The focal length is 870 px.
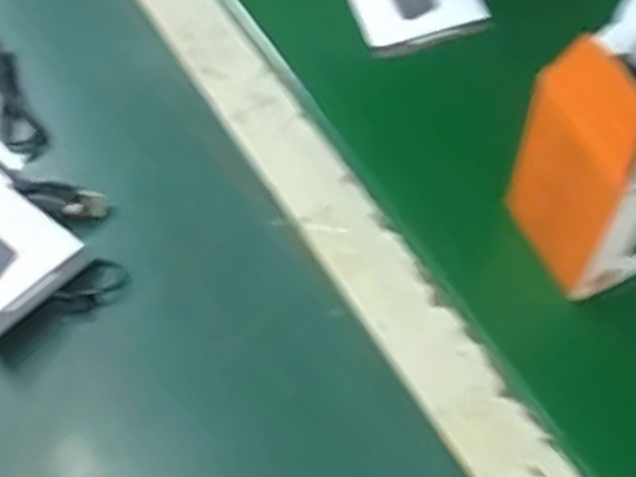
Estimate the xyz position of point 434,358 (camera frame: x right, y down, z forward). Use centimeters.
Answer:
(5.5, 5.6, 41.0)

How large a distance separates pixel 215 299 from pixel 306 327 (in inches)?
1.86

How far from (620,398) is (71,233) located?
38.2 centimetres

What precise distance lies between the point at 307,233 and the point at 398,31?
0.147 m

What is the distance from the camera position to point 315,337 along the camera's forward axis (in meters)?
0.420

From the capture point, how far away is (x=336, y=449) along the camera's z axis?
0.403 meters

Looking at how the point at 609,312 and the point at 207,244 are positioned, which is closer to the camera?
the point at 207,244

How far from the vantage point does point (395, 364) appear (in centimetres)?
41.0

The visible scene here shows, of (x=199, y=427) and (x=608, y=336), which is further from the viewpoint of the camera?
(x=608, y=336)

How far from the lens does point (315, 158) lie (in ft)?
1.500

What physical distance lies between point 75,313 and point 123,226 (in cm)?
5.1

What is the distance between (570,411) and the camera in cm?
60.1

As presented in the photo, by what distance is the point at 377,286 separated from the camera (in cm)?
42.5

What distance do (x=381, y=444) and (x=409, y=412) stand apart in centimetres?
1.9

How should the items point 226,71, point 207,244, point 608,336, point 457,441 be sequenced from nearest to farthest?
point 457,441
point 207,244
point 226,71
point 608,336

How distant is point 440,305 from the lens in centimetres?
42.2

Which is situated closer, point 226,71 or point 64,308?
point 64,308

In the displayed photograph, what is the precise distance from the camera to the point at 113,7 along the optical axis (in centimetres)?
51.4

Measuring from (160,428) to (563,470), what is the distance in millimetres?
187

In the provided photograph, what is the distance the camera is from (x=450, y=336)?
41.4 centimetres

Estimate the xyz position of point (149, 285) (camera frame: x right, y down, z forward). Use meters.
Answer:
(-0.083, 0.023, 0.433)

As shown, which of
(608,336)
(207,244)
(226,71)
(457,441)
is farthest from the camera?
(608,336)

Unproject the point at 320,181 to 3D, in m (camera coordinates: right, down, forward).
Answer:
(0.001, -0.030, 0.450)
